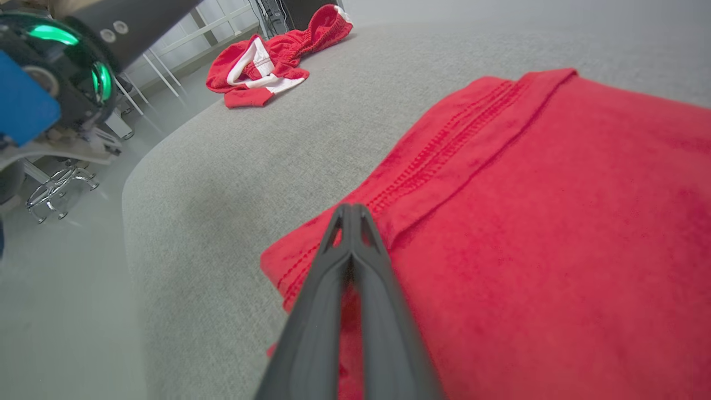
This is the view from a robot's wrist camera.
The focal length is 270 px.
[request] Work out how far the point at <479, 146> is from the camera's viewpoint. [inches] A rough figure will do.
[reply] About 4 in
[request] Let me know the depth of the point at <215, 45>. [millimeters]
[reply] About 2549 mm
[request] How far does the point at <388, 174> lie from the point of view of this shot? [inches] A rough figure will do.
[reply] About 5 in
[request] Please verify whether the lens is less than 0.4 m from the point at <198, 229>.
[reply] Yes
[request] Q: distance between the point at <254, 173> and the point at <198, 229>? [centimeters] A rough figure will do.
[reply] About 6 cm
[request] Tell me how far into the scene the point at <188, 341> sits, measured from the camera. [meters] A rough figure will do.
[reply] About 0.15 m
